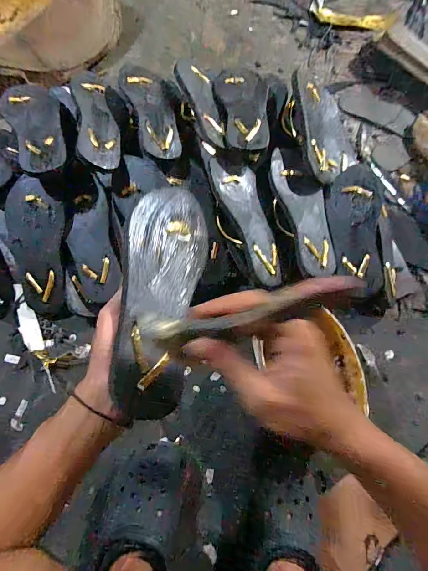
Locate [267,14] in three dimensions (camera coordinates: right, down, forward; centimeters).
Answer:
(12.9, -66.2, 83.7)

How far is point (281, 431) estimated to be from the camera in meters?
0.257

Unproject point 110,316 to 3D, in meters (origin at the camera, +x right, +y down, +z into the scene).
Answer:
(-0.093, 0.028, 0.306)

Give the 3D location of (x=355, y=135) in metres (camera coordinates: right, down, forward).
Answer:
(0.303, -0.324, 0.752)

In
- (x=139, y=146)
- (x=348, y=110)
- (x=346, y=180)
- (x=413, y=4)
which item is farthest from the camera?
(x=413, y=4)

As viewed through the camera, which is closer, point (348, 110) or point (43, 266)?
point (43, 266)

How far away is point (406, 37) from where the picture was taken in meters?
0.835

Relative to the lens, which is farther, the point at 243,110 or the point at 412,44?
the point at 412,44

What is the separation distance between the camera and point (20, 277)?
1.900 ft

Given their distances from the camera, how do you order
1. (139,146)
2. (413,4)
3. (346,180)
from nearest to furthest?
(139,146) → (346,180) → (413,4)

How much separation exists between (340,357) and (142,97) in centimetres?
54.0

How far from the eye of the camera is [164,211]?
592 mm

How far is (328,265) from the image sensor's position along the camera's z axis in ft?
1.918

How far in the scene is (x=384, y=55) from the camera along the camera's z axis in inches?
31.91

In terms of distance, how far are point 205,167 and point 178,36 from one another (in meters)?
0.456

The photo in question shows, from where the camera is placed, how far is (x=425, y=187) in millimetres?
708

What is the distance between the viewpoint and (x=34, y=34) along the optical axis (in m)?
0.686

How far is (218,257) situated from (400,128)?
507 mm

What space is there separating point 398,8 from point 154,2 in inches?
23.58

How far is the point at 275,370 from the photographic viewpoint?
0.834ft

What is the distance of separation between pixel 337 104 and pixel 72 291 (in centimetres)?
69.6

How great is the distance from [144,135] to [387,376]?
57.3cm

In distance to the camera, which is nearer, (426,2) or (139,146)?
(139,146)
